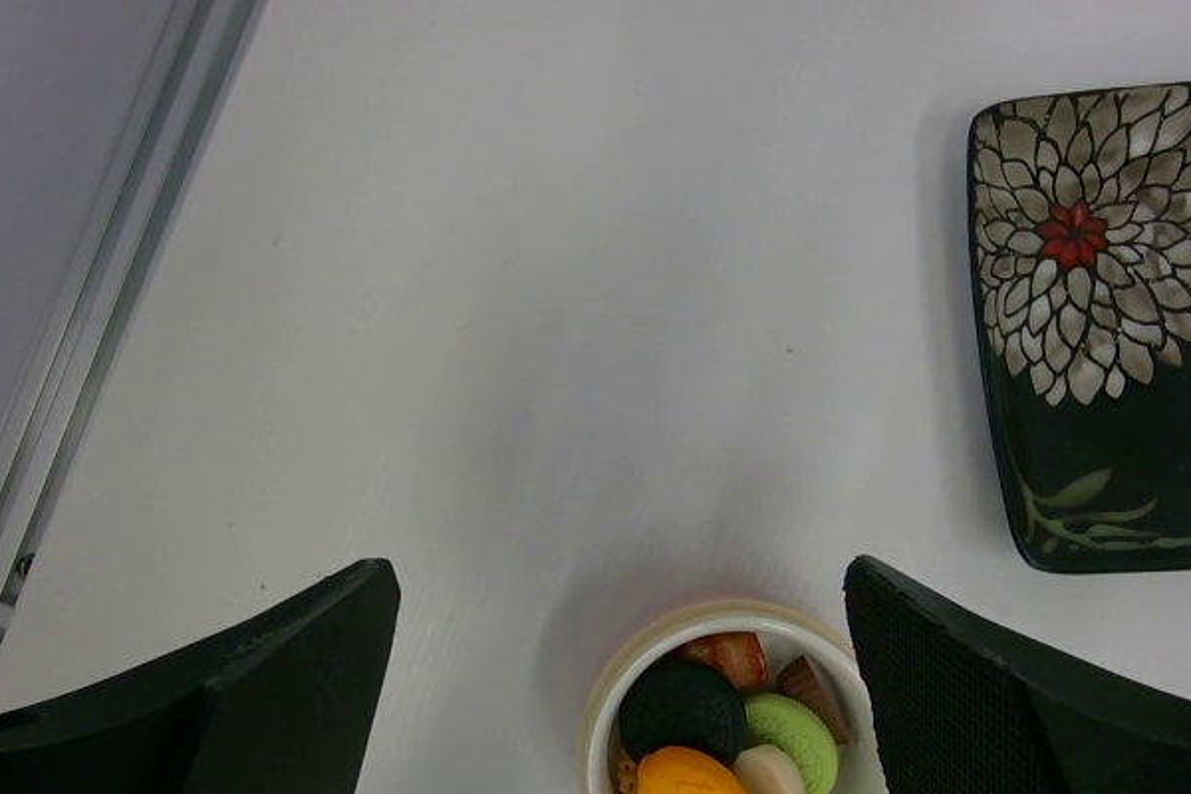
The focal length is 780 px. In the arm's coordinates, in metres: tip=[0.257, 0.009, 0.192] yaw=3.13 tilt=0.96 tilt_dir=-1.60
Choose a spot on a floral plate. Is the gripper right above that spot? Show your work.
Floral plate: at (1100, 189)
Spot straight below the gripper: (609, 559)
Offset right in the image ≈ 0.205 m
Offset up in the image ≈ 0.152 m
Image right, in the arm's axes = (cos(yaw), sin(yaw)) = (cos(3.13), sin(3.13)) = (-1.000, 0.012)
Image up, in the arm's axes = (-sin(yaw), cos(yaw)) = (-0.012, -1.000)
Move = offset right × image right + offset up × image up = 0.205 × (-1.000, 0.012) + 0.152 × (-0.012, -1.000) = (-0.207, -0.150) m
Target = tip + move = (0.257, 0.009) + (-0.207, -0.150) = (0.050, -0.141) m
Length of the move = √((-0.207)² + (-0.150)²) = 0.256 m
Lined up (within 0.02 m)? 0.256 ≥ 0.02, so no
